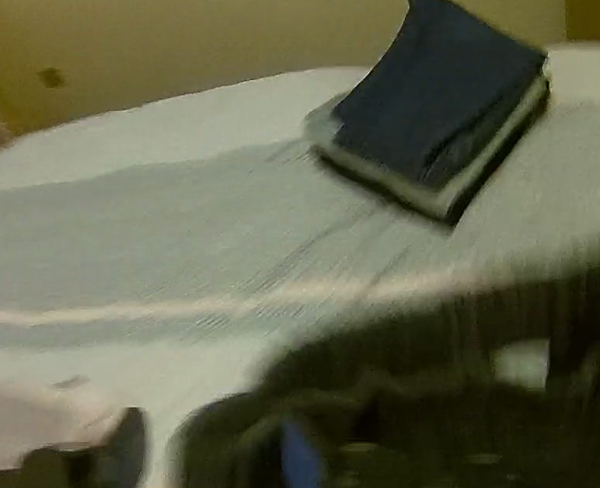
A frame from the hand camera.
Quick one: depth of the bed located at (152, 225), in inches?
Approximately 32.4 in
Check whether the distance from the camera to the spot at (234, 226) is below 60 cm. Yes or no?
No
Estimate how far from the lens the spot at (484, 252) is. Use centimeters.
Approximately 62.5 cm
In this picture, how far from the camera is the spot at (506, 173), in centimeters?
Approximately 68.4 cm
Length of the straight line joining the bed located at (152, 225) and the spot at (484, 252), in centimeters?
Approximately 46.7 cm
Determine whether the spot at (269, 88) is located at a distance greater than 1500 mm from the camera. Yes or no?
No
